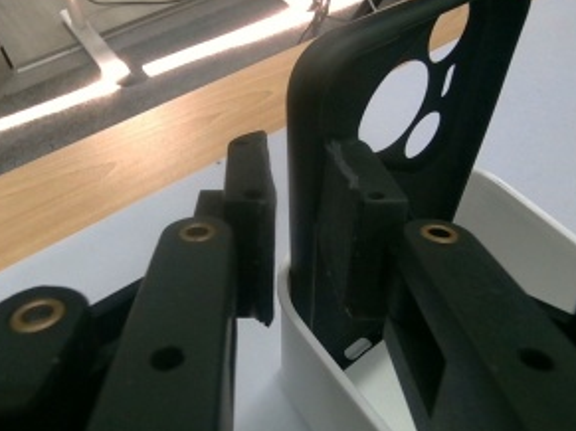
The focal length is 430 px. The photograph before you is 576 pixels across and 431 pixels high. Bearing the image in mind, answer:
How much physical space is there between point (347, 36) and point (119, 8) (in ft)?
6.13

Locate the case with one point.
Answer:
(398, 119)

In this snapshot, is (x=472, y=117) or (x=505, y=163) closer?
(x=472, y=117)

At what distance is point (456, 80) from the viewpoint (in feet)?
0.44

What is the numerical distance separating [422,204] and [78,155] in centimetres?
26.3

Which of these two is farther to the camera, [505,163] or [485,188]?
[505,163]

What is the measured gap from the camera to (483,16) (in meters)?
0.12

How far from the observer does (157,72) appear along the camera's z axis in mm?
1418

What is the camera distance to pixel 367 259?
0.285ft

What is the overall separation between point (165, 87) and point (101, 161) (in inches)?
45.37

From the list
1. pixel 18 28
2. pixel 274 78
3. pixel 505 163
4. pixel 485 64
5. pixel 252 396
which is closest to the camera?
pixel 485 64

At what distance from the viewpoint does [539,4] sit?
43.3cm

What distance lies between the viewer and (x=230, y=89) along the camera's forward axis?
36.7cm

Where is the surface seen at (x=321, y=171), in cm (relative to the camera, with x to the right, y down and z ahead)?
(0.8, -1.0, 10.0)

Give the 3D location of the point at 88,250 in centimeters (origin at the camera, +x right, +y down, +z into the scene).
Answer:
(-11.6, 2.0, 24.3)

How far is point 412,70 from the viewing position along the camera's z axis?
36.0 centimetres

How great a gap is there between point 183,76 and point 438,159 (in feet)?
4.58

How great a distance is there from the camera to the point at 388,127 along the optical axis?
317 millimetres
